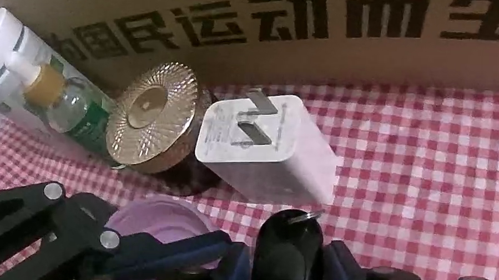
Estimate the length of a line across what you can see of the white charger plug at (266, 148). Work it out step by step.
Physical size ≈ 6.0 cm
Edges: (196, 143), (334, 154)
Apparent size = √((334 - 196)² + (154 - 143)²) = 138 px
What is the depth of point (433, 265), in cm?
15.6
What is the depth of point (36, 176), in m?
0.273
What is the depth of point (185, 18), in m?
0.178
